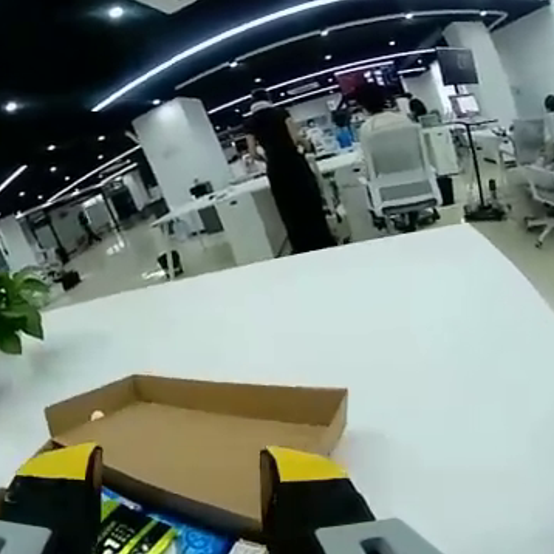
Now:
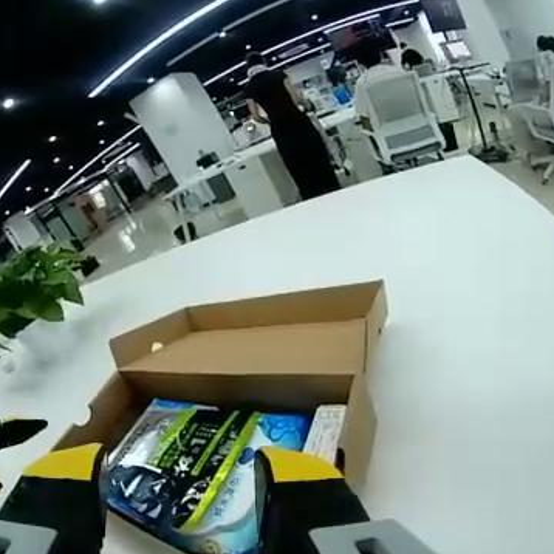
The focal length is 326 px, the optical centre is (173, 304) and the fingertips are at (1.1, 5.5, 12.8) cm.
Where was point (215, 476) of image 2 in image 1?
out of view
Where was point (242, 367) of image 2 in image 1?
[170, 471]
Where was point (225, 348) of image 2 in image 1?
[167, 433]
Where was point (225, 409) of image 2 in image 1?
[147, 510]
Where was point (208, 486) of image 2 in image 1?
out of view
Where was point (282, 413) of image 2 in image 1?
[203, 531]
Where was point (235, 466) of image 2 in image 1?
out of view
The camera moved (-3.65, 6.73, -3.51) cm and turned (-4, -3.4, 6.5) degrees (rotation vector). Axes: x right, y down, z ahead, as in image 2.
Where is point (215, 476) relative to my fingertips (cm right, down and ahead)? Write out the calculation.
Same point in image 1: out of view, so can't triangulate
Estimated depth ≈ 21.9 cm
Right of the camera ≈ 3.2 cm
Down from the camera ≈ 12.9 cm
Offset = (right, down, depth) − fingertips = (3.2, 12.9, 21.9) − (1.1, 5.5, 12.8) = (2.1, 7.4, 9.1) cm
Between the fingers? no
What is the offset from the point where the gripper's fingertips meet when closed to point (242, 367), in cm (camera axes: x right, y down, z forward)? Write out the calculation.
Same point in image 1: (170, 471)
Lens distortion: too large to triangulate
Estimated depth ≈ 30.4 cm
Right of the camera ≈ 6.6 cm
Down from the camera ≈ 6.0 cm
Offset = (right, down, depth) − fingertips = (6.6, 6.0, 30.4) − (1.1, 5.5, 12.8) = (5.5, 0.5, 17.6) cm
Between the fingers? no
